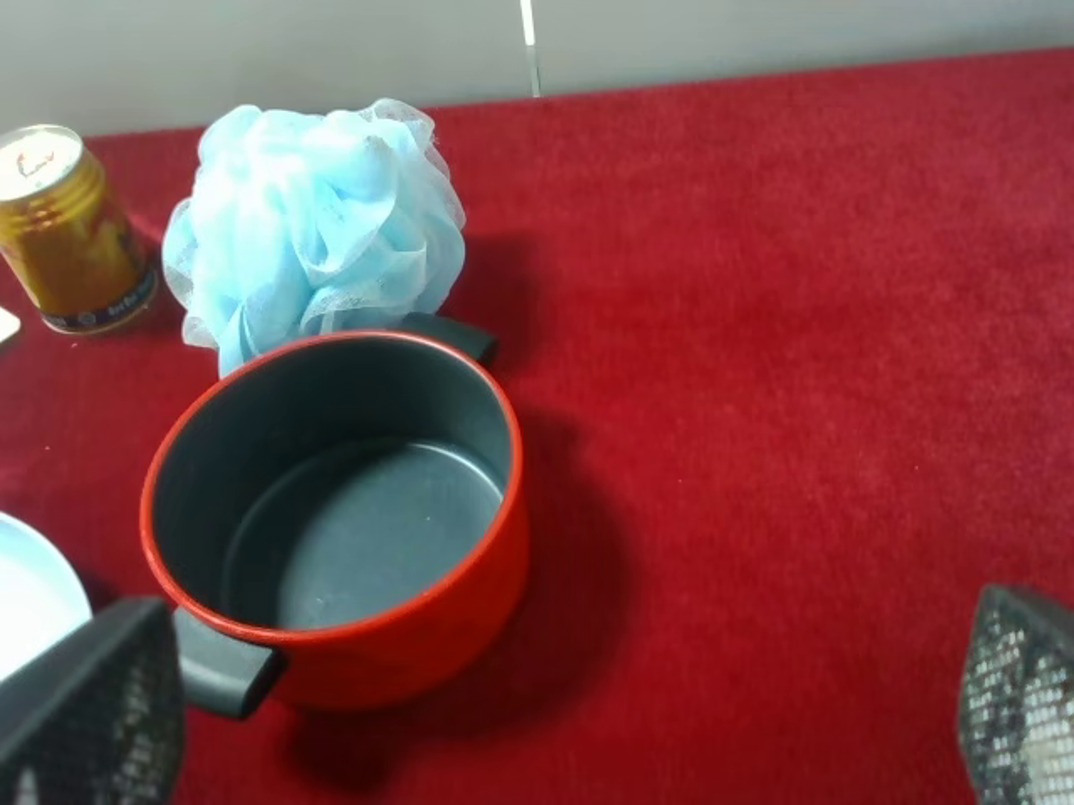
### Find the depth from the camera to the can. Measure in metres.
0.504 m

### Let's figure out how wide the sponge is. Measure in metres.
0.139 m

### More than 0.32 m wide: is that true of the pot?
nope

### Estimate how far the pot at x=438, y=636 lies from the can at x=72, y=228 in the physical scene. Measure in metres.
0.293 m

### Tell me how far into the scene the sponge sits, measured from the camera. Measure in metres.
0.440 m

